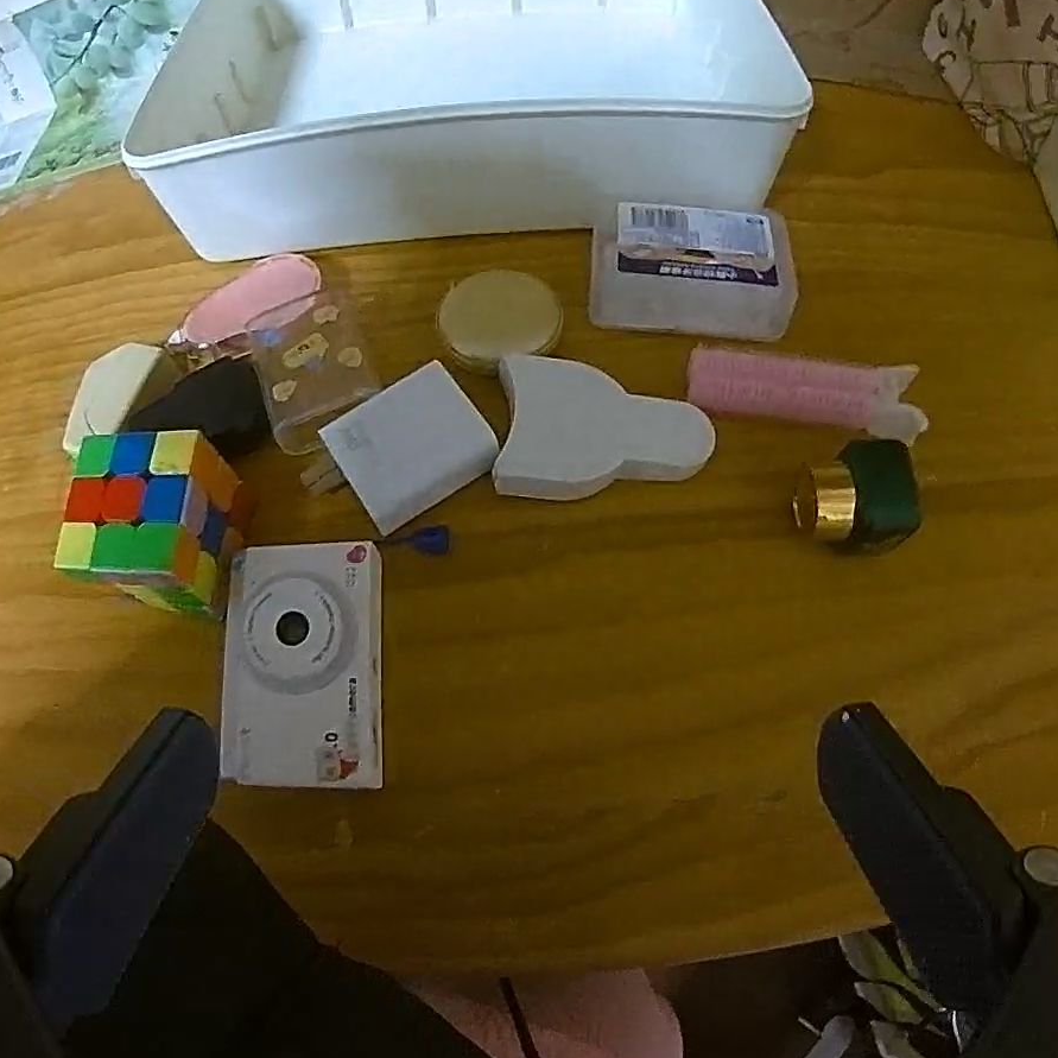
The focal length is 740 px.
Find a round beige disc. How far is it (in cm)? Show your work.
Position in the image: (493, 315)
Edges: (442, 338), (556, 296)
Span in pixels = √((556 − 442)² + (338 − 296)²) = 121 px
Actual span ≈ 5.3 cm
Distance from the camera = focal length × actual span ÷ span in pixels = 740 × 5.3 ÷ 121 = 32.4 cm
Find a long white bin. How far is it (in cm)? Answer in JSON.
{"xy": [519, 68], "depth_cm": 40.5}
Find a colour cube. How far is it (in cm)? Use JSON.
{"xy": [156, 507], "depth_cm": 23.6}
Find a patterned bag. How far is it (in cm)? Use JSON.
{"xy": [1033, 52], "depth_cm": 30.5}
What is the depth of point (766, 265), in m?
0.293
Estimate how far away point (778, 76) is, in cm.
29.1
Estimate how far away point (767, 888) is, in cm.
22.6
